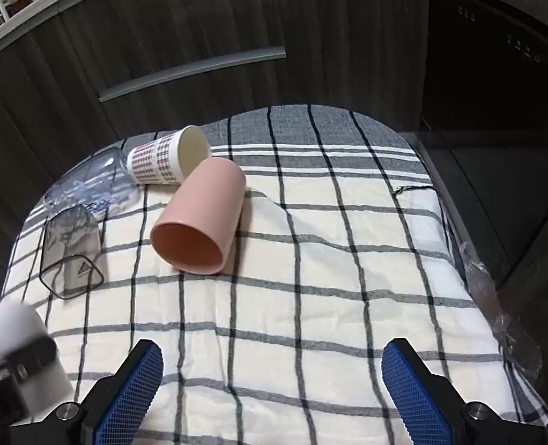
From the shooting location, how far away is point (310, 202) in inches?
13.87

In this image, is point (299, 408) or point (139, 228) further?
point (139, 228)

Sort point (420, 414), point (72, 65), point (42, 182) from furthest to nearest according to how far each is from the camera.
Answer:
point (42, 182)
point (72, 65)
point (420, 414)

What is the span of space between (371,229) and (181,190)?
18.7cm

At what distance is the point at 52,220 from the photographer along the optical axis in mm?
335

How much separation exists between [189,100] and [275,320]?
33.66 inches

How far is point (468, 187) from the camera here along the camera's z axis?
71.1 cm

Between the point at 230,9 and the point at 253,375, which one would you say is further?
the point at 230,9

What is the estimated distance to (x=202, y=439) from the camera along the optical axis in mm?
207

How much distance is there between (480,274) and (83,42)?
1190 mm

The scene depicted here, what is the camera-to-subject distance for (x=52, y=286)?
0.333 metres

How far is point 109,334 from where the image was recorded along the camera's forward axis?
0.929ft

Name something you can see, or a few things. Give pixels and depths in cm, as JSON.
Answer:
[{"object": "pink cup", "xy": [200, 221], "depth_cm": 27.0}, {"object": "paper cup", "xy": [168, 154], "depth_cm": 35.7}]

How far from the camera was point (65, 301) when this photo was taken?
1.039 feet

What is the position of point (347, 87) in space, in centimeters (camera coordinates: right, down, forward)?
(21.9, -40.8, 92.0)

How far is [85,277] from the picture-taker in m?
0.333

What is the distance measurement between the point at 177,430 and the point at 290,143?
0.353 metres

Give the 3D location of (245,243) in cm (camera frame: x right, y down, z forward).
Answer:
(-2.9, 2.1, 33.1)
